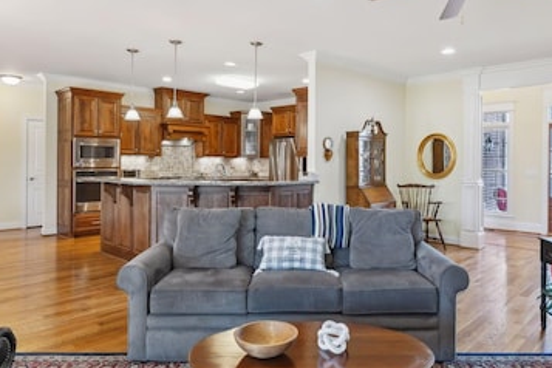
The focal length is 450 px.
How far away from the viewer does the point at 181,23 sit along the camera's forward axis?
4.61 meters

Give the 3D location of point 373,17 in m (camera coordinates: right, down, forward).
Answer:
(0.94, -1.60, 4.25)

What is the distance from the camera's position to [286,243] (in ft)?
10.8

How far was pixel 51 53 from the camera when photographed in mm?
5984

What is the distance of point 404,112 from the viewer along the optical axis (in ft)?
24.1

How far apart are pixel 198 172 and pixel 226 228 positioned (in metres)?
6.16

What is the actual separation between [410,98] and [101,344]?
5.94m

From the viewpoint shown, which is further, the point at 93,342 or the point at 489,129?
the point at 489,129

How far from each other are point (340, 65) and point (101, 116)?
13.8 ft

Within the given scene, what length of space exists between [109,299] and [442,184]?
510cm

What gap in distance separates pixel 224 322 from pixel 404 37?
12.2 ft

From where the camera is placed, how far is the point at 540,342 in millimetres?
3159

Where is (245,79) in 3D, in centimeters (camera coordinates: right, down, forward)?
(-51, -176, 756)

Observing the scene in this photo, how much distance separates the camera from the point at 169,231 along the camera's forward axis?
3.58 meters

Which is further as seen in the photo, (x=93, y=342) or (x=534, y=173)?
(x=534, y=173)

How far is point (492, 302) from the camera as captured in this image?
4065 mm

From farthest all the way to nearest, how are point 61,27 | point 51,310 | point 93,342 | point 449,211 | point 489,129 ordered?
point 489,129
point 449,211
point 61,27
point 51,310
point 93,342

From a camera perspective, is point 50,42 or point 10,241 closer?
point 50,42

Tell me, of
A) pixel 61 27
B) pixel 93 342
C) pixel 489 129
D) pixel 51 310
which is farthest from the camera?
pixel 489 129

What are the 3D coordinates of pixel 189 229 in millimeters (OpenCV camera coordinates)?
(-640, 337, 3421)

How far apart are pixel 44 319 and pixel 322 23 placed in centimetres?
362

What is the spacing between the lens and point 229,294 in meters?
2.86

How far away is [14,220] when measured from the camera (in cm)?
848
